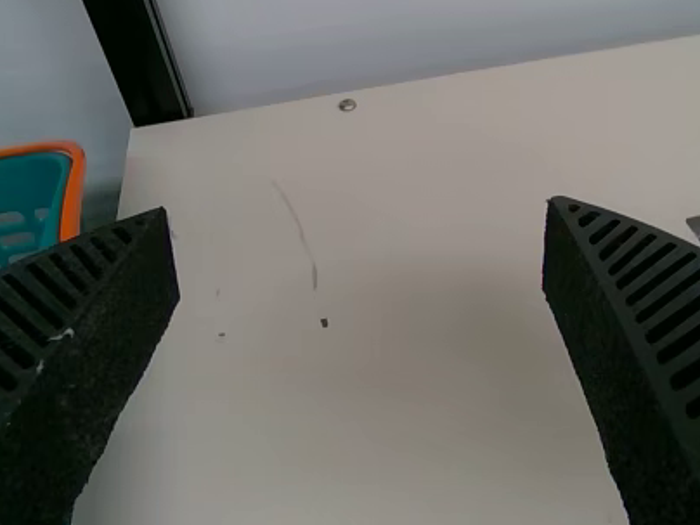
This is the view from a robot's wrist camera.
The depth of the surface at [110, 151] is 56.3 cm.
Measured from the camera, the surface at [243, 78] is 53.3 cm away.
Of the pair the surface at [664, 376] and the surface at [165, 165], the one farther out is the surface at [165, 165].
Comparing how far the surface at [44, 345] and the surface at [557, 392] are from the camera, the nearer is the surface at [44, 345].
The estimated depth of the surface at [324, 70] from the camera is 53.4 cm.
